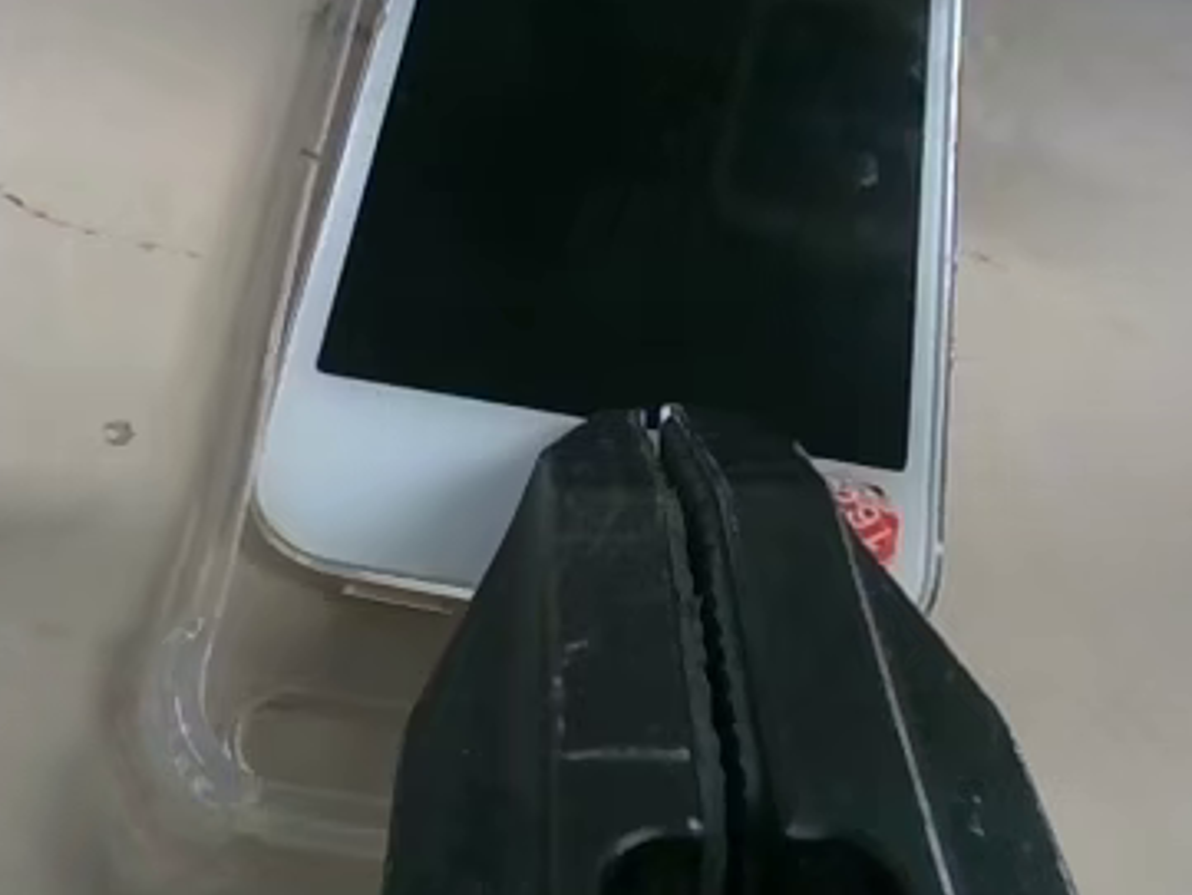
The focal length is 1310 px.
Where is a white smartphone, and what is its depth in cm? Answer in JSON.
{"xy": [648, 156], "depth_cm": 11.9}
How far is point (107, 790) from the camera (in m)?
0.096
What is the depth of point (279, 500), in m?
0.105
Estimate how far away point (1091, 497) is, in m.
0.122
